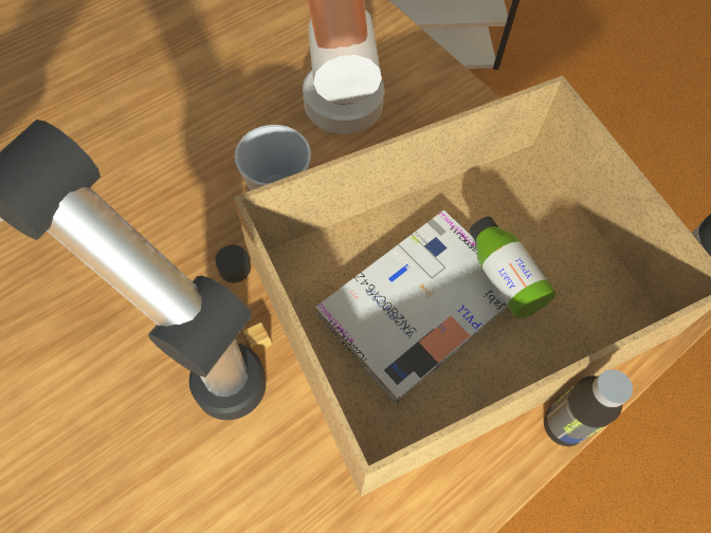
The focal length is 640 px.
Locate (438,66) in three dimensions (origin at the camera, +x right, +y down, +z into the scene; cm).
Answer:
(11.6, -28.1, 89.8)

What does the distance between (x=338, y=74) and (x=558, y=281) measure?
0.35 metres

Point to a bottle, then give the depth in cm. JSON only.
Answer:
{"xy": [511, 269], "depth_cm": 67.3}

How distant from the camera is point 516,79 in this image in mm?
1901

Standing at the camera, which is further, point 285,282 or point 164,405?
point 285,282

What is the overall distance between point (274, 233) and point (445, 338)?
22.5cm

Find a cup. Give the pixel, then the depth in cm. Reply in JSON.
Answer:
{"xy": [271, 154], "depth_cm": 77.6}

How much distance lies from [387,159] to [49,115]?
45.8 cm

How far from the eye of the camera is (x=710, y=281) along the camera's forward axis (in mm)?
634

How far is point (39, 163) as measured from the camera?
0.43 meters

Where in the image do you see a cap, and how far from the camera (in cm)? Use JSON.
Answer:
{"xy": [233, 263], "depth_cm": 72.0}

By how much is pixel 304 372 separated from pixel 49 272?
12.48 inches

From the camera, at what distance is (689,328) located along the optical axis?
0.72 m

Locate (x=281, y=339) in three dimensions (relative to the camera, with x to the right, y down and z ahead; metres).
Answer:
(-0.080, 0.081, 0.706)

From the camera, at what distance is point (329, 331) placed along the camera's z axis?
70.9 centimetres

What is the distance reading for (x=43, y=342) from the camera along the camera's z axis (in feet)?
2.29

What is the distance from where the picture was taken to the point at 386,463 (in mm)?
532

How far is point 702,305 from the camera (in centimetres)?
60.5

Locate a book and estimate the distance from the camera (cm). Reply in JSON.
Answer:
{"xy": [414, 306], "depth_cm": 70.4}

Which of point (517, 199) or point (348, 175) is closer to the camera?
point (348, 175)
